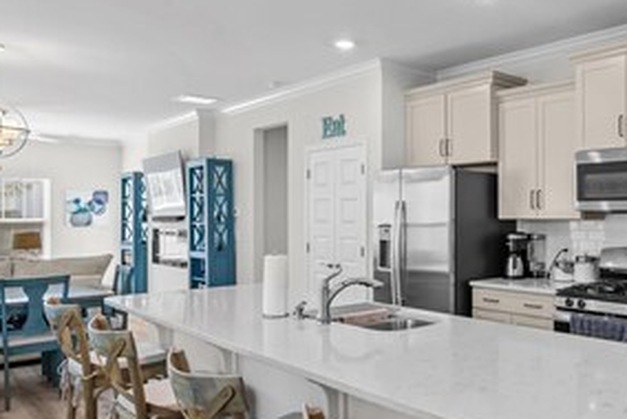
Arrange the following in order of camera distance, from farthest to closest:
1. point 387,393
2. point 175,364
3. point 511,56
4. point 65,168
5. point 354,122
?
1. point 65,168
2. point 354,122
3. point 511,56
4. point 175,364
5. point 387,393

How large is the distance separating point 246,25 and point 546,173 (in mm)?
2372

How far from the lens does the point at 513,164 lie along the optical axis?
14.3ft

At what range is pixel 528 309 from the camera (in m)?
3.81

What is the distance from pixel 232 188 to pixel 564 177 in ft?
15.7

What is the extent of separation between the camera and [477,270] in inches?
173

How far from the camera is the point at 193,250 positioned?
8195 millimetres

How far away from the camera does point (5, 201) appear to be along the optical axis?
10868mm

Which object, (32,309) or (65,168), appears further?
(65,168)

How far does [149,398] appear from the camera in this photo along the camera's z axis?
285cm

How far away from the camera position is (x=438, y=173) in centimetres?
441

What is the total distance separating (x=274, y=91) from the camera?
6.80 metres

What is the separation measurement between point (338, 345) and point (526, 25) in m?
2.93

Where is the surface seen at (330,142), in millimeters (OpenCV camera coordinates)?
(217, -642, 5951)

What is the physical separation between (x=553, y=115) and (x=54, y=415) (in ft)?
13.7

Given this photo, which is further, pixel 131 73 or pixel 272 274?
pixel 131 73

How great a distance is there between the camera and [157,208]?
30.6ft

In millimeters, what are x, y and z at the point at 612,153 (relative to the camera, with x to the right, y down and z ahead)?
(1911, -369, 3547)

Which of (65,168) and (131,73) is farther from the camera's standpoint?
(65,168)

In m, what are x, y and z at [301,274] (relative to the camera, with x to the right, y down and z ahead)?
(-0.06, 0.67, 6.42)

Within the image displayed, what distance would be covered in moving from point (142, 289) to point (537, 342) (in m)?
8.47

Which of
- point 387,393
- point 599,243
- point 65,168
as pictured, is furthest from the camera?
point 65,168

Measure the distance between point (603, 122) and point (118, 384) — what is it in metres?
3.08
